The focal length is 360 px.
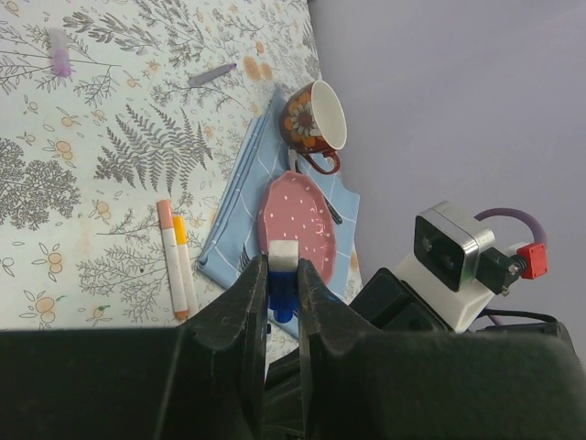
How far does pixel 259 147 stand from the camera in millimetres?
519

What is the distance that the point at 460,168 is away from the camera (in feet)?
2.214

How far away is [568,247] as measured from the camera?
59.4 cm

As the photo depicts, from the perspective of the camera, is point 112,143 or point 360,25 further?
point 360,25

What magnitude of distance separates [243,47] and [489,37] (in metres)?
0.442

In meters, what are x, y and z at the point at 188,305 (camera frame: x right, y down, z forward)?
(-0.103, 0.086, 0.377)

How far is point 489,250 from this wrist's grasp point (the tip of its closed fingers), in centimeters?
12.5

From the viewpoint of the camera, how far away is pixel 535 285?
62.2 cm

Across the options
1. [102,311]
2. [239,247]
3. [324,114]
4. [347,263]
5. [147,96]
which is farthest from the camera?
[347,263]

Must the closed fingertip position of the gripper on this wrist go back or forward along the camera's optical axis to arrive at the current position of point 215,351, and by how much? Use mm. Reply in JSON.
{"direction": "back", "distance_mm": 108}

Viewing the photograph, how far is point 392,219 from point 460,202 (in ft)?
0.441

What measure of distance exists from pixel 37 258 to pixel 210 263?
16.9 cm

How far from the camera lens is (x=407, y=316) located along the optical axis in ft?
0.683

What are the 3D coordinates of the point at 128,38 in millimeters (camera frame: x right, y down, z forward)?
(-167, -197, 378)

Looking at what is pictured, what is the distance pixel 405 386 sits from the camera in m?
0.030

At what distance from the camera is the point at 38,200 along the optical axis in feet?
0.931

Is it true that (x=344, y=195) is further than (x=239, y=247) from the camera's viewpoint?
Yes

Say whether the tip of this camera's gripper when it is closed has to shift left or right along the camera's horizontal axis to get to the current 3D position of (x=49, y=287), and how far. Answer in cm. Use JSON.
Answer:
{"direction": "left", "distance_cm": 18.5}

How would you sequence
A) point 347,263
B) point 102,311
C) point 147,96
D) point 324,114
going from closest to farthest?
point 102,311 < point 147,96 < point 324,114 < point 347,263

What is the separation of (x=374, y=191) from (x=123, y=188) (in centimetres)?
54.6

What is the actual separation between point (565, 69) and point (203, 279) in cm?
65.7

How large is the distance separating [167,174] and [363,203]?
0.492 m

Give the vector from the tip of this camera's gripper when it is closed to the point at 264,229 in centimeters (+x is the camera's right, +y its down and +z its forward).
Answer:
(-2.7, -1.0, 32.9)

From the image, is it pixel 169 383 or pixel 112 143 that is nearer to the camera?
pixel 169 383

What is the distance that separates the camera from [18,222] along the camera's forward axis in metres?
0.270

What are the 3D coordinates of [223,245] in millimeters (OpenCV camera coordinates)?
(-74, 26, 428)

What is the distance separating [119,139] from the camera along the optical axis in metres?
0.350
